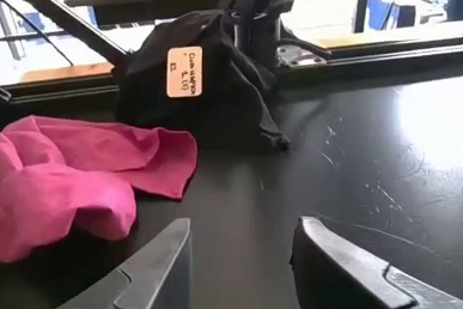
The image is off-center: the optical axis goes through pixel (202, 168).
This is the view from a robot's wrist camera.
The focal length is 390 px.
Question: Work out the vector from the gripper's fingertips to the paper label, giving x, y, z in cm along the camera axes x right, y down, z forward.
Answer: [-3.4, -11.4, 27.2]

